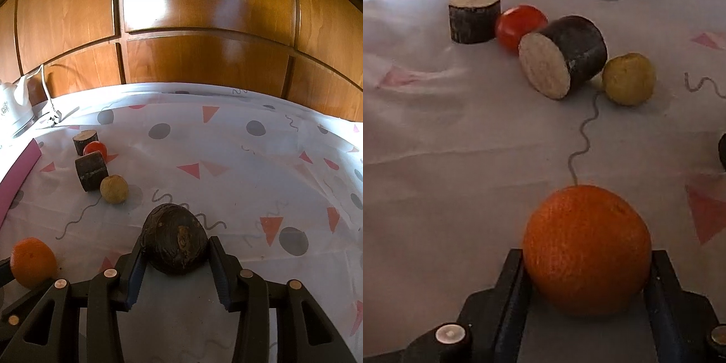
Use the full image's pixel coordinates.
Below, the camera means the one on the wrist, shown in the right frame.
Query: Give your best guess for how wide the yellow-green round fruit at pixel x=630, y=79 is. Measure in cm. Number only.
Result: 2.7
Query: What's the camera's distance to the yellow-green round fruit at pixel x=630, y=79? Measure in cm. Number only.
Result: 17.6
